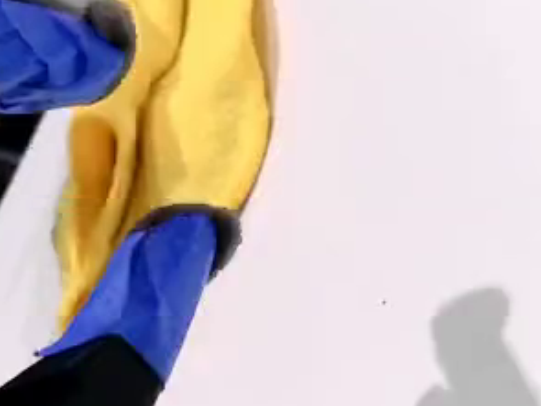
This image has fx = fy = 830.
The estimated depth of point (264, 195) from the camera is 0.261m.
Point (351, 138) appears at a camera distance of 0.223m.
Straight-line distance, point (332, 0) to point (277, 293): 0.101m.
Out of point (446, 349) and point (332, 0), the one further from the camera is point (332, 0).
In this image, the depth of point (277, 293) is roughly 0.229m.
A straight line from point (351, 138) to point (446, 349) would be 0.078m long.
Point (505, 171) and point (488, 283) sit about 0.023m from each other.
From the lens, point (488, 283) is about 0.156m away.
